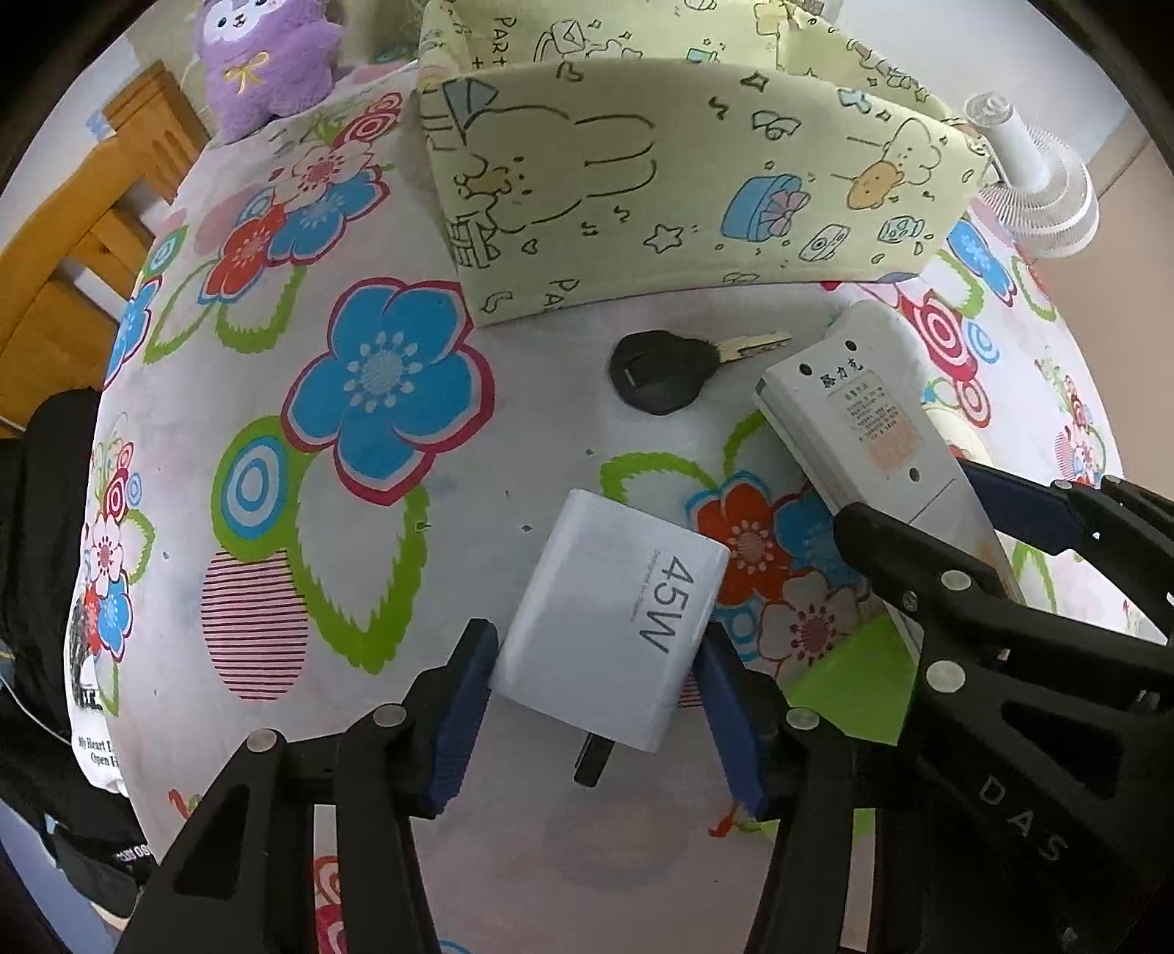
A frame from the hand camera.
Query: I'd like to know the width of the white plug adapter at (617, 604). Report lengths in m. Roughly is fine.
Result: Around 0.04 metres across.
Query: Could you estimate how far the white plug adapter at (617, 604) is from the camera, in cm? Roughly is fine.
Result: The white plug adapter at (617, 604) sits about 11 centimetres away.
